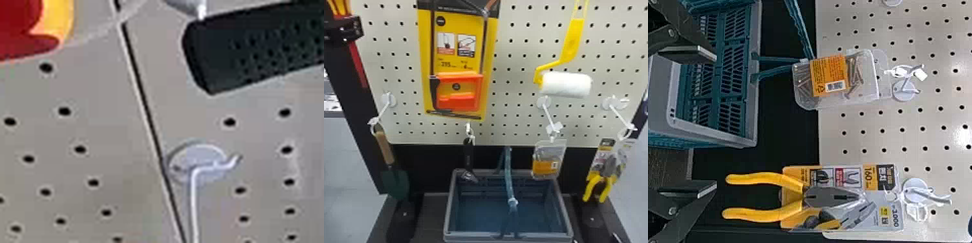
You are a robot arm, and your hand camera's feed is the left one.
**Question:** For this image, determine the depth of the spot at pixel column 33, row 121. Tell me briefly.
**Answer:** The spot at pixel column 33, row 121 sits about 27.8 cm away.

**Question:** For this image, determine the depth of the spot at pixel column 118, row 150. Tell me briefly.
**Answer:** The spot at pixel column 118, row 150 sits about 29.9 cm away.

**Question:** For this image, determine the depth of the spot at pixel column 151, row 116. Tell me briefly.
**Answer:** The spot at pixel column 151, row 116 sits about 28.5 cm away.

**Question:** For this image, determine the depth of the spot at pixel column 283, row 150. Tell me briefly.
**Answer:** The spot at pixel column 283, row 150 sits about 31.0 cm away.

**Question:** For this image, determine the depth of the spot at pixel column 175, row 23. Tell me briefly.
**Answer:** The spot at pixel column 175, row 23 sits about 24.1 cm away.

**Question:** For this image, determine the depth of the spot at pixel column 313, row 87. Tell me briefly.
**Answer:** The spot at pixel column 313, row 87 sits about 27.6 cm away.

**Question:** How much distance separates the camera from the spot at pixel column 168, row 55? Tell me briefly.
**Answer:** It's roughly 25.4 cm from the lens.

